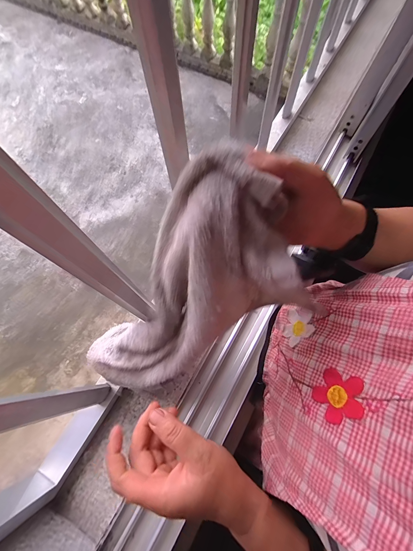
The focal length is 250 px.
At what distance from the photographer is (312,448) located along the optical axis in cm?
21.8

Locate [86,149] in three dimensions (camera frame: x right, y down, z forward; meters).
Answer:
(-0.919, -0.965, 1.948)

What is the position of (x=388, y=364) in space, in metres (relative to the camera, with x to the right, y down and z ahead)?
(0.148, 0.072, 0.206)

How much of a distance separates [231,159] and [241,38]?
15.0cm

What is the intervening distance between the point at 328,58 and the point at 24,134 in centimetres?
234.3

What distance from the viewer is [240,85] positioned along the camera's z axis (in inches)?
10.83

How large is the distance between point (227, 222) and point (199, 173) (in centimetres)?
4.2

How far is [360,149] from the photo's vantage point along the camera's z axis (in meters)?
0.49

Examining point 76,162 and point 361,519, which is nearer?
point 361,519

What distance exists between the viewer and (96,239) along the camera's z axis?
68.92 inches

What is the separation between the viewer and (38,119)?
205.5 cm

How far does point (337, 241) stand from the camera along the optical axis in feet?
0.90

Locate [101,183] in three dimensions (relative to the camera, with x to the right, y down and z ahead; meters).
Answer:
(-0.779, -0.681, 1.886)

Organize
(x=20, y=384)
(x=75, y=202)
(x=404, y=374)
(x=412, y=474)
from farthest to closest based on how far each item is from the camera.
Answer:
(x=75, y=202), (x=20, y=384), (x=404, y=374), (x=412, y=474)

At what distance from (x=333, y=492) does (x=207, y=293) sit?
0.18 m

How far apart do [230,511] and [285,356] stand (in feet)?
0.51

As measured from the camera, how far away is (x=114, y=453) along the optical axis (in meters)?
0.24

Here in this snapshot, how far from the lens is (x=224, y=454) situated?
244mm

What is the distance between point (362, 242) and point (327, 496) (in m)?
0.24

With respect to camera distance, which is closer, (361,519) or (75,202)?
(361,519)

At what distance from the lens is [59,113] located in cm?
203.7

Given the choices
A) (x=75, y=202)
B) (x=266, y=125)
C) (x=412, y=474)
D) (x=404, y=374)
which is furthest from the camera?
(x=75, y=202)
